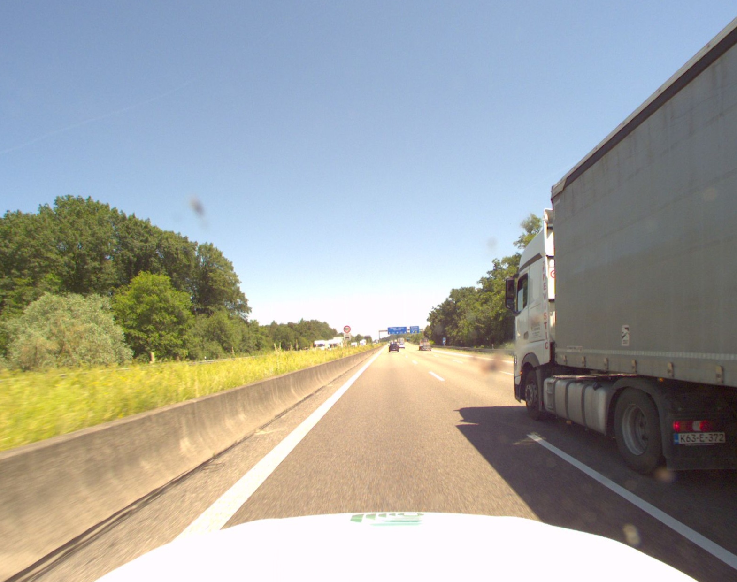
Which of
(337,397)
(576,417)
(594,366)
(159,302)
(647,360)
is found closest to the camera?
(647,360)

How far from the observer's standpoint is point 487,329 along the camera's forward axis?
77.7m

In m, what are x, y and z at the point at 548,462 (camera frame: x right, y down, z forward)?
(2.31, 2.17, 5.55)

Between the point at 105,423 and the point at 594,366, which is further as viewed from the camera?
the point at 594,366

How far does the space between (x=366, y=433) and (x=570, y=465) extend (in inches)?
137

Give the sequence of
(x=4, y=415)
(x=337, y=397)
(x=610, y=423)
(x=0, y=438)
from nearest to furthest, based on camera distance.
(x=0, y=438)
(x=4, y=415)
(x=610, y=423)
(x=337, y=397)

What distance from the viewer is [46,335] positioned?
43448 millimetres

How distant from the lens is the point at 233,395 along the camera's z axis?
7.68 metres

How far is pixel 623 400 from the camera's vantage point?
5289 mm

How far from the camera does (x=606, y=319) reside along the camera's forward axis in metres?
5.75

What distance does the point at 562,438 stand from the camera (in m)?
7.00

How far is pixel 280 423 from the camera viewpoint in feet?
29.5

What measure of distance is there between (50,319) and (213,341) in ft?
120

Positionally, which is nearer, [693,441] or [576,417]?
[693,441]

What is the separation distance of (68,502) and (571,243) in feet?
23.4

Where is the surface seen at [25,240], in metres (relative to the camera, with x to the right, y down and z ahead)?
(-48.93, -6.75, 67.88)

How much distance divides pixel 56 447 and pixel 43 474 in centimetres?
22

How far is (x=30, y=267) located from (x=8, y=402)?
75925mm

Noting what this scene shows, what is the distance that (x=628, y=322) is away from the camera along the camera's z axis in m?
5.23

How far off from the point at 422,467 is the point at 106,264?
3203 inches

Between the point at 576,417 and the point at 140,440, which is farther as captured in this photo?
the point at 576,417

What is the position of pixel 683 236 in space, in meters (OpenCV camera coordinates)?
(3.01, -0.49, 4.32)

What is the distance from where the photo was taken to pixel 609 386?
5.87 meters
